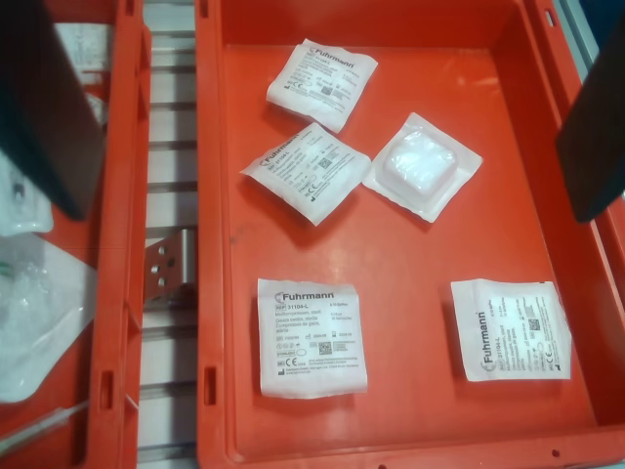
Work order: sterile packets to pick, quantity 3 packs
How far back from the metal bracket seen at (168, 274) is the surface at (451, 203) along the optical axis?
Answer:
around 0.084 metres
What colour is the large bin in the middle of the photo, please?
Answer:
The large bin is red-orange.
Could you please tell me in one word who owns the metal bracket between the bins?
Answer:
Unknown
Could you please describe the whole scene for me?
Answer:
A shallow plastic bin holds several small, mostly white sealed packets, some printed with the name Fuhrmann. Part of another bin with clear plastic packaging is visible on the left, with a metal bracket between the two. Dark gripper fingers show at the upper left and right edges.
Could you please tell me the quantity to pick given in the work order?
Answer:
3 packs
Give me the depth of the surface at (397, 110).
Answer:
around 0.533 metres
